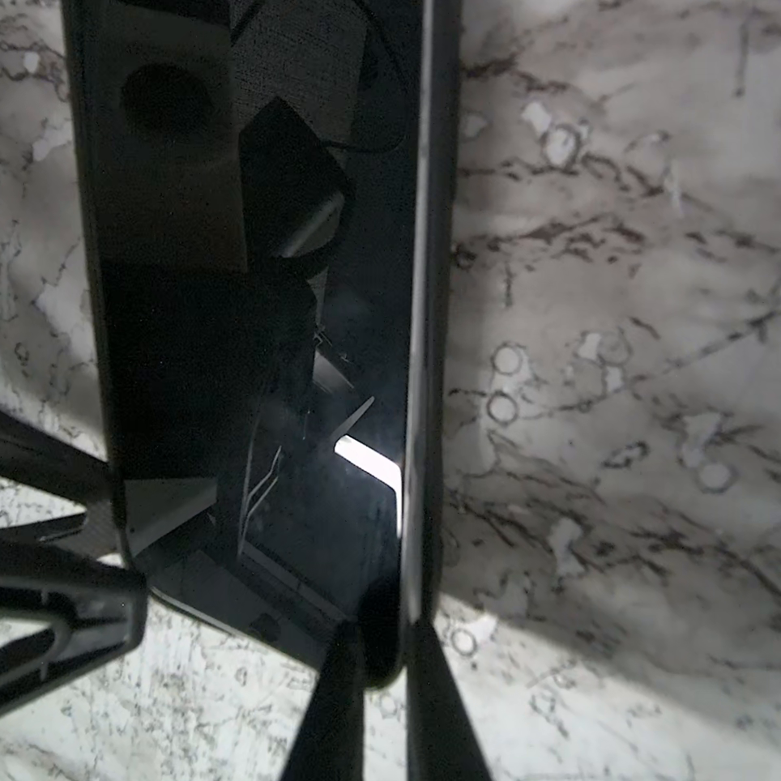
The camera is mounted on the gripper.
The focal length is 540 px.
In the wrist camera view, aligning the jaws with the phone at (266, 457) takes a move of 2 centimeters left and 2 centimeters up.
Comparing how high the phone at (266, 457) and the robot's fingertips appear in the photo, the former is higher.
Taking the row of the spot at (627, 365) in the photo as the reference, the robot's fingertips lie below it.
